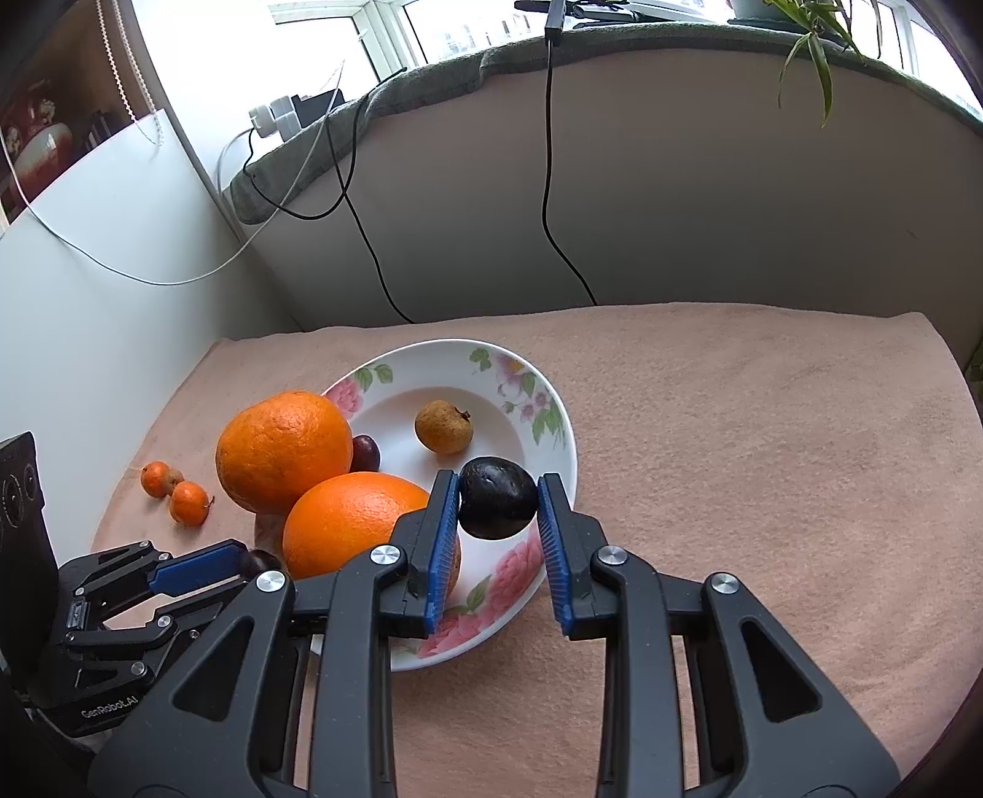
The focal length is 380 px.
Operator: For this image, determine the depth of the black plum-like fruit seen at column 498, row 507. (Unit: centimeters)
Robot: The black plum-like fruit seen at column 498, row 507 appears at a camera distance of 11 cm.
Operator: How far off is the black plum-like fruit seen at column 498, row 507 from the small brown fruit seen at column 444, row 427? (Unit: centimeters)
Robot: The small brown fruit seen at column 444, row 427 and the black plum-like fruit seen at column 498, row 507 are 8 cm apart.
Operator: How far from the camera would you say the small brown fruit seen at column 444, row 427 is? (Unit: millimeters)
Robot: The camera sees the small brown fruit seen at column 444, row 427 at a depth of 185 mm.
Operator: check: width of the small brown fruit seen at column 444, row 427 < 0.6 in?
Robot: no
